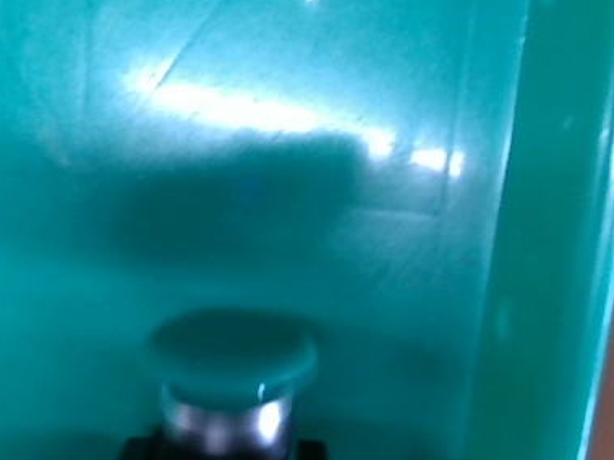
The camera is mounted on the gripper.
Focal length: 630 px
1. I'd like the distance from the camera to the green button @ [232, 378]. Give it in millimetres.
~131 mm
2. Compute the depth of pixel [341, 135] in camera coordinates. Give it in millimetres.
~158 mm
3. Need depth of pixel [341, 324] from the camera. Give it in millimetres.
~163 mm
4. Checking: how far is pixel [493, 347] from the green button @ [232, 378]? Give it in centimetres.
~7.0 cm
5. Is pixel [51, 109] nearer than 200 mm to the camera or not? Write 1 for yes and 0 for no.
1
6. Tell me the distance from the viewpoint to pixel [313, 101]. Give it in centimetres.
~15.7 cm
